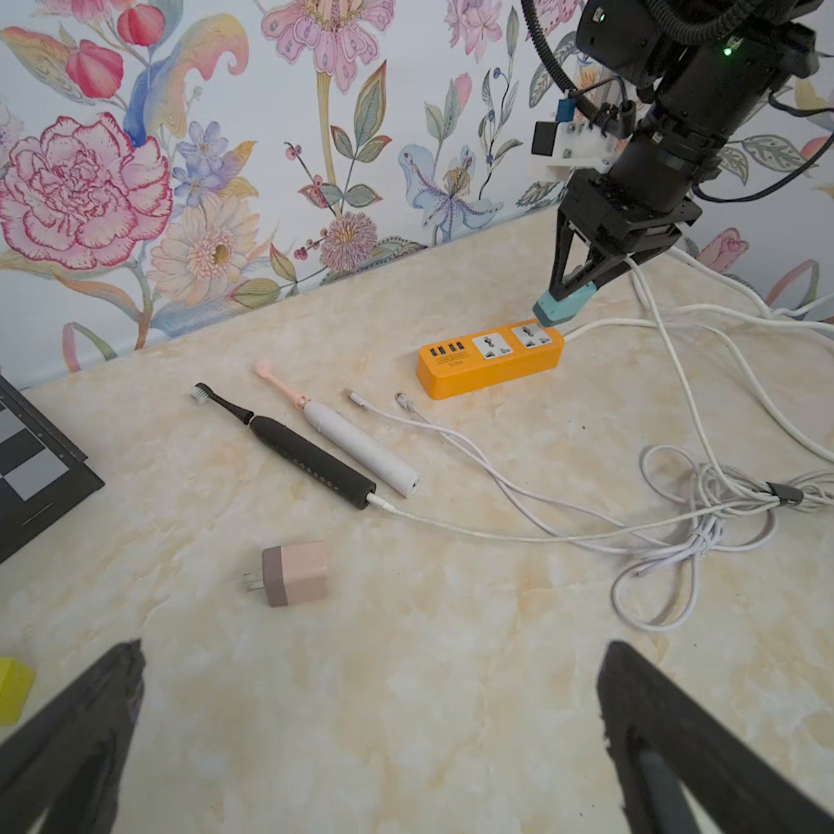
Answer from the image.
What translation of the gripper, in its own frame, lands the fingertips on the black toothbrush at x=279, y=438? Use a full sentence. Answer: In the gripper's own frame, the offset from the fingertips to the black toothbrush at x=279, y=438 is 0.085m left, 0.128m down and 0.304m forward.
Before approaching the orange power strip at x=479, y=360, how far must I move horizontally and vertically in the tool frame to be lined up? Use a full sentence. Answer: In the gripper's frame, pointing the fingers straight at the orange power strip at x=479, y=360 calls for a shift of 0.110m right and 0.090m down.
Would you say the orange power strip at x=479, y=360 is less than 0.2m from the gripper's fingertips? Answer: no
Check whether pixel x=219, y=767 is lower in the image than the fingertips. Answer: Yes.
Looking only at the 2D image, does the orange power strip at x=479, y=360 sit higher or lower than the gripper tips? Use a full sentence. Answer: In the 2D image, the orange power strip at x=479, y=360 appears higher than the gripper tips.
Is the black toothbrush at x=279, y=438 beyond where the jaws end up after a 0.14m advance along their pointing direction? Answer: yes
